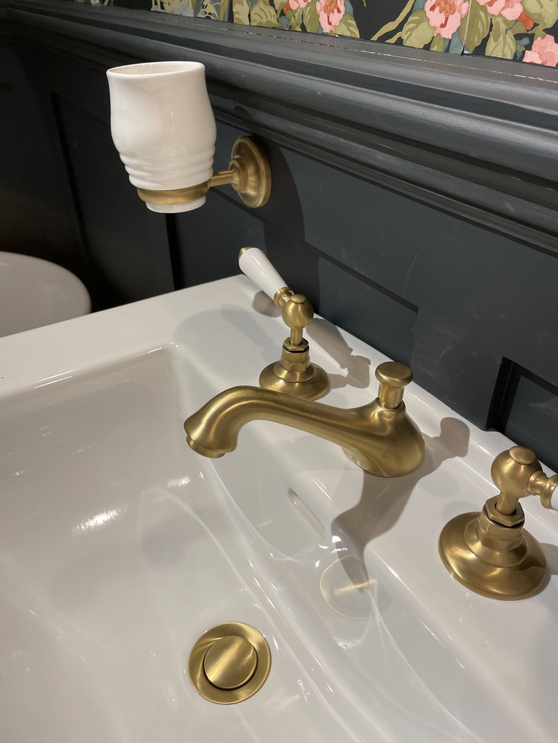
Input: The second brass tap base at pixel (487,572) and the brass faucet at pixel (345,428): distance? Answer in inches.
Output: 4.4
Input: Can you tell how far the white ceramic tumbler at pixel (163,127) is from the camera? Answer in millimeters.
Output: 523
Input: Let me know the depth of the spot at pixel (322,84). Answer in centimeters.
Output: 48.8
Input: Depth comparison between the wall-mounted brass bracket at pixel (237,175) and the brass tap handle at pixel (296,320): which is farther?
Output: wall-mounted brass bracket
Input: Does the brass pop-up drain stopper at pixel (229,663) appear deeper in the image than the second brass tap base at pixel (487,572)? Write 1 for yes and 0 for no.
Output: 1
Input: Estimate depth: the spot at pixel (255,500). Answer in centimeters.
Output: 55.6
